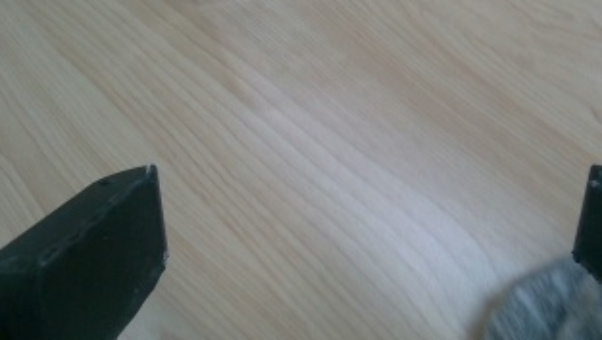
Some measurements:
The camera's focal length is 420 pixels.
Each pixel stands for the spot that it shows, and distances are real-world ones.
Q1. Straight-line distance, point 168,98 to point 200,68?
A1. 2.8cm

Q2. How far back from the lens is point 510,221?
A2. 19.6cm

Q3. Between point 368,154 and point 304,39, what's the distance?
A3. 9.1cm

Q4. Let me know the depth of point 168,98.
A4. 26.1cm

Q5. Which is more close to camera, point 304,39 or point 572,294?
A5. point 572,294

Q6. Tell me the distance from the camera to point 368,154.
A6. 22.3cm

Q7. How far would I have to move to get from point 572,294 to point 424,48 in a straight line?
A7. 15.3cm

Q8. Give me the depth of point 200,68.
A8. 26.7cm

